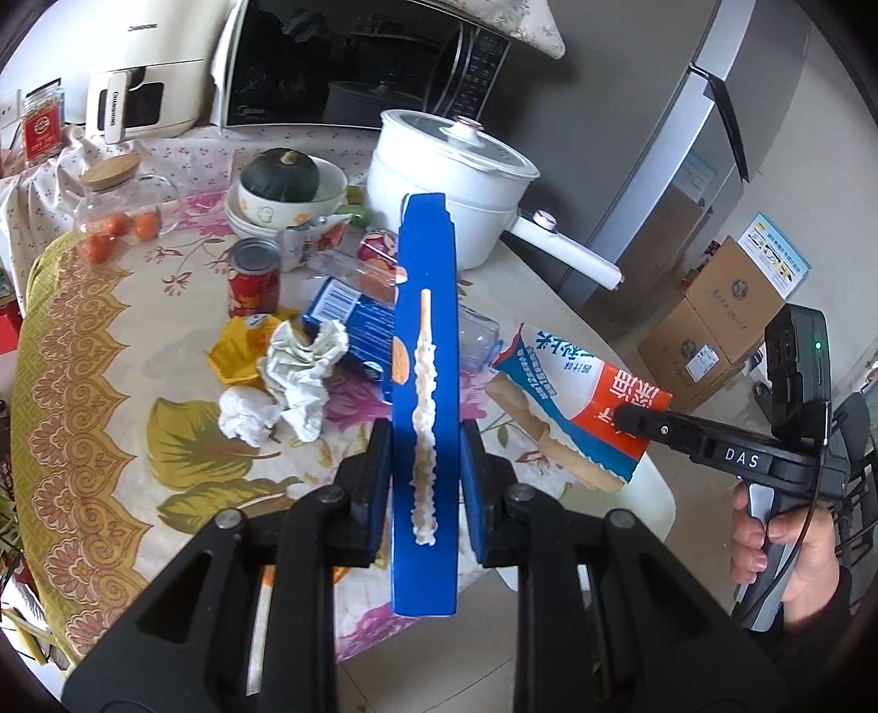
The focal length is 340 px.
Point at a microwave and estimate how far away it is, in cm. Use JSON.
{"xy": [352, 60], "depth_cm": 36.2}
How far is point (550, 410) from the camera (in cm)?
20.5
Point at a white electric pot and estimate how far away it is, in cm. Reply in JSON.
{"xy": [456, 181], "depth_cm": 36.0}
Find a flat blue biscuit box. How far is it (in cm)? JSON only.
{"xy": [425, 350], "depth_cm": 12.1}
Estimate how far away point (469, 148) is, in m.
0.387
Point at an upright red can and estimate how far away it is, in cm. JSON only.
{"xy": [254, 275], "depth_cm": 25.2}
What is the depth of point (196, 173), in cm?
39.7
